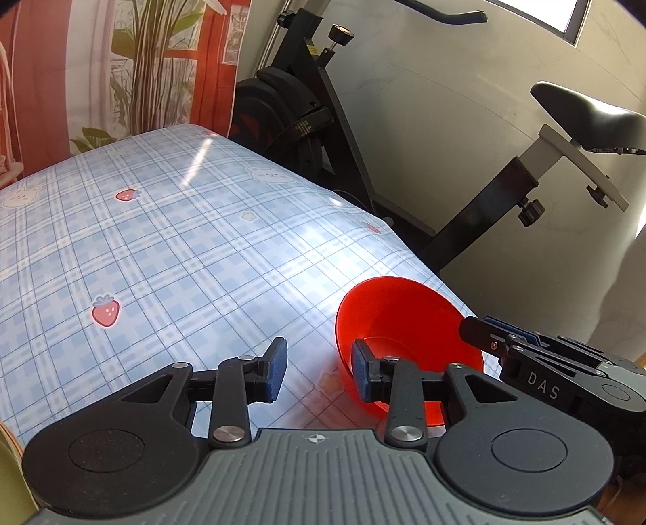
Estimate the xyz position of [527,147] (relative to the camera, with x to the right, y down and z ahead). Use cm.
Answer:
(54.5, -32.6, 59.3)

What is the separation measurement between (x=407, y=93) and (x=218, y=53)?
53.3 centimetres

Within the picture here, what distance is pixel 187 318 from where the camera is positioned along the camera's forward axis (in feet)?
0.70

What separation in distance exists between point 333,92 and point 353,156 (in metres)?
0.17

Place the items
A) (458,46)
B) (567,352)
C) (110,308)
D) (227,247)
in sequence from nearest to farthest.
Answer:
(567,352) → (110,308) → (227,247) → (458,46)

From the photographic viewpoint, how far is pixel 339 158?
652mm

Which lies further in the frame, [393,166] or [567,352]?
[393,166]

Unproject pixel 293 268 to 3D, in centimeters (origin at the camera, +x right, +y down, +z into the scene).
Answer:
(-2.2, -0.4, 28.1)

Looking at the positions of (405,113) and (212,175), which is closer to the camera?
(212,175)

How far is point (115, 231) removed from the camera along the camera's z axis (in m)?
0.25

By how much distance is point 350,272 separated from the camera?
0.978ft

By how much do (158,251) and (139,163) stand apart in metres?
0.19

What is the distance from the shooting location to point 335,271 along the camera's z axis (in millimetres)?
292

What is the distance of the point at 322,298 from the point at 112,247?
0.20m

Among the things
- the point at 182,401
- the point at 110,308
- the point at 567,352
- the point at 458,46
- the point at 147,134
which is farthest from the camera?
the point at 458,46

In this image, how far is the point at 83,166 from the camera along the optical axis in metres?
0.31

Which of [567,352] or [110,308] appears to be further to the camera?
[110,308]

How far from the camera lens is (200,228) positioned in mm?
284

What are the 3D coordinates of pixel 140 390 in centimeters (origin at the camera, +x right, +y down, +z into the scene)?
(-5.2, 3.4, 7.2)

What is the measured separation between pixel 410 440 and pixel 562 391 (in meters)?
0.09

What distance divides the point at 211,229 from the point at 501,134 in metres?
0.75

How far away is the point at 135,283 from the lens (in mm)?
219

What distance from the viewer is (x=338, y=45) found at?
0.78m
